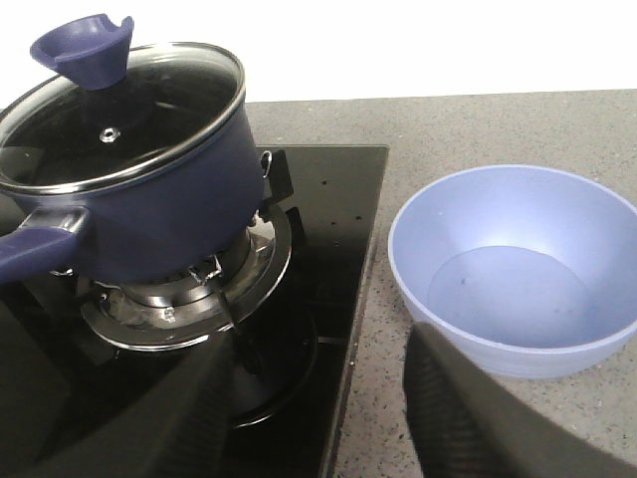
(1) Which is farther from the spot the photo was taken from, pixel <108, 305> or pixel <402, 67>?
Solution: Farther: pixel <402, 67>
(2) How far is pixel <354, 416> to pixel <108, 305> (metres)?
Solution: 0.208 m
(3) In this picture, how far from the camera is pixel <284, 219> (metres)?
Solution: It's roughly 0.420 m from the lens.
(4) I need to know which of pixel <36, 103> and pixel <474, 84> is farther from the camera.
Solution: Pixel <474, 84>, by depth.
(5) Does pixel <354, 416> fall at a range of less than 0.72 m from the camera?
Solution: yes
